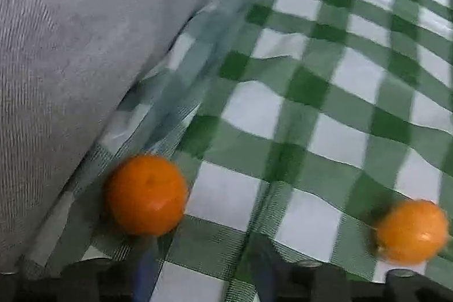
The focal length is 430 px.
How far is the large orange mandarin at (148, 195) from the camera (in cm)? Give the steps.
Actual size ≈ 3.8 cm
Edges: (106, 195), (187, 195)
Size in the image = 187 − 106 = 81 px
Distance from the camera = focal length × actual size ÷ size in the image = 430 × 3.8 ÷ 81 = 20.2 cm
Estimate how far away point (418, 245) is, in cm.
20.2
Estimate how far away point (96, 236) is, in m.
0.197
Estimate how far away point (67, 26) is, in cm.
13.7
